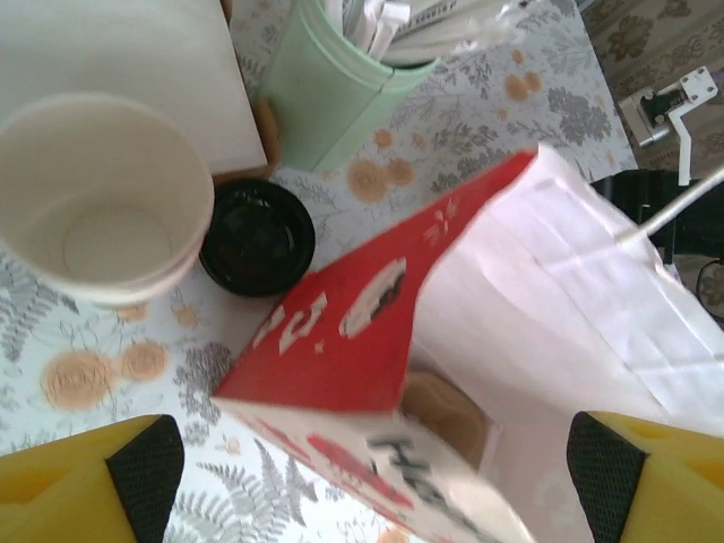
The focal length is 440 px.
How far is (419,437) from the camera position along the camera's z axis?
11.1 cm

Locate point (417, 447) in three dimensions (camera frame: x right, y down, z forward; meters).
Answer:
(0.014, 0.046, 0.114)

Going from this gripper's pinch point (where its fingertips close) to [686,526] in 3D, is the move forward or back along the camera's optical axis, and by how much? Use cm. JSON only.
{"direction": "back", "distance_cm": 3.2}

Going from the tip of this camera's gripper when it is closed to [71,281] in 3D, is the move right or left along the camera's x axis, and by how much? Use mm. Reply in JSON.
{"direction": "left", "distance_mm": 119}

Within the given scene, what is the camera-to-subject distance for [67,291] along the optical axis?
0.608 feet

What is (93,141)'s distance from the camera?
0.214 meters

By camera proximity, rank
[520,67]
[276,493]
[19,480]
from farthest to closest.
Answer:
[520,67] > [276,493] > [19,480]

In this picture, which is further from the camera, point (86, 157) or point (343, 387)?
point (86, 157)

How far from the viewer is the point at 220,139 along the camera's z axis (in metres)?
0.336

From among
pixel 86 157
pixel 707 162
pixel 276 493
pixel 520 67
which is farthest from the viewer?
pixel 707 162

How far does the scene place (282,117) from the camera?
353mm

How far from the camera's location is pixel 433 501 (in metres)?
0.130

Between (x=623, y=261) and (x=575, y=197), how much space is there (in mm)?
38

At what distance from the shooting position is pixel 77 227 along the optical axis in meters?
0.270

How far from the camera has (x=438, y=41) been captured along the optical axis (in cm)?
28.9

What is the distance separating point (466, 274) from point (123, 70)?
0.932 feet

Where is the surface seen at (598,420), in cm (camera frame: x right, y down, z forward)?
(4.4, 2.8, 8.3)

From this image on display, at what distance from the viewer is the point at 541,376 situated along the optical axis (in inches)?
11.07

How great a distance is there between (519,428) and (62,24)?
454 mm

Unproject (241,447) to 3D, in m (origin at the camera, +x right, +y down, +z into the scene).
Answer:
(-0.094, 0.133, 0.333)

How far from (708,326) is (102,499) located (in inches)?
8.58

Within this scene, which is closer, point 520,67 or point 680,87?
point 680,87

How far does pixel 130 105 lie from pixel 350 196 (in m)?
0.246

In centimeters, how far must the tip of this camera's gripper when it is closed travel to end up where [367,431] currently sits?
3.1

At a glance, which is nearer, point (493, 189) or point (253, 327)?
point (493, 189)

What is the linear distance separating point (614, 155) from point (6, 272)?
72.6 centimetres

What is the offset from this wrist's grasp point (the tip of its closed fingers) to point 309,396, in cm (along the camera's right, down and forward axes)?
(-2.2, 1.0, 6.4)
